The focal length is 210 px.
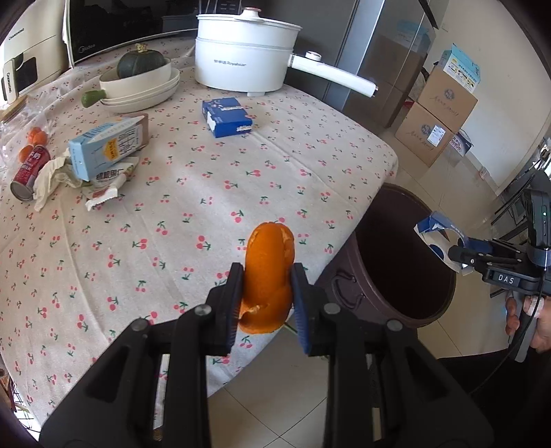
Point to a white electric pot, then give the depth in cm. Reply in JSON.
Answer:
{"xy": [242, 59], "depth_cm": 31.9}

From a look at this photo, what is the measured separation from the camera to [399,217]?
38.7 centimetres

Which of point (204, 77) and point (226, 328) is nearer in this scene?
point (226, 328)

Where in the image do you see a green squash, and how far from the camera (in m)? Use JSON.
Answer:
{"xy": [140, 63], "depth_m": 0.254}

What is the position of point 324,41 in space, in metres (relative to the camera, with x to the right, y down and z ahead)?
(0.164, -0.498, 0.431)

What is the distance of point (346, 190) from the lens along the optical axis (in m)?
0.26

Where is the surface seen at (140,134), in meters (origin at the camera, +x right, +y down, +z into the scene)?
(-0.174, -0.114, 0.241)

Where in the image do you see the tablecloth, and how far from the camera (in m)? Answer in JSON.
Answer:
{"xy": [178, 214], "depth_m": 0.211}

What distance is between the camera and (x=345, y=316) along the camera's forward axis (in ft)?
0.23

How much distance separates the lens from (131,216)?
0.645ft

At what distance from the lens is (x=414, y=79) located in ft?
2.76

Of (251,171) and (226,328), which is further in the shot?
(251,171)

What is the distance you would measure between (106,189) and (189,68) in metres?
0.45

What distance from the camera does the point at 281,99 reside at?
1.362ft

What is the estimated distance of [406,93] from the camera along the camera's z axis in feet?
3.00

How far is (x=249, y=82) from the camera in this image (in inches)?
14.46

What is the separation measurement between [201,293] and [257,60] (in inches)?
15.90

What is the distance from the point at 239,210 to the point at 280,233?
0.328 ft

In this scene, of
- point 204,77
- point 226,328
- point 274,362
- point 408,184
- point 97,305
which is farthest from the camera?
point 408,184

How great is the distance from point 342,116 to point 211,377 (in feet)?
1.68
